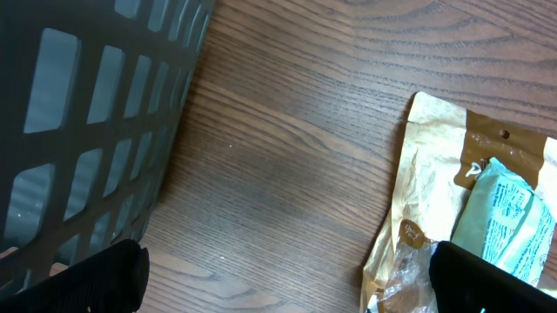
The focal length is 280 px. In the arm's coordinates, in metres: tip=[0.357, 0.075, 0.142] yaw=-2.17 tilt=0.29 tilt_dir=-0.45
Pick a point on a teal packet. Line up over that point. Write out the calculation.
Teal packet: pixel (506, 226)
Going straight down, the gripper lands at: (286, 167)
Gap right in the image ≈ 0.154 m
Gap up in the image ≈ -0.028 m
Image right, in the arm's axes = (cos(yaw), sin(yaw)) = (cos(-2.17), sin(-2.17)) = (-0.564, -0.826)
Image up, in the arm's axes = (-sin(yaw), cos(yaw)) = (0.826, -0.564)
Move = gap right × image right + gap up × image up = 0.154 × (-0.564, -0.826) + (-0.028) × (0.826, -0.564) = (-0.110, -0.111) m
Target = tip + move = (0.357, 0.075) + (-0.110, -0.111) = (0.247, -0.036) m
Length of the move = √((-0.110)² + (-0.111)²) = 0.156 m
Lined up already (within 0.02 m)? 0.156 ≥ 0.02, so no
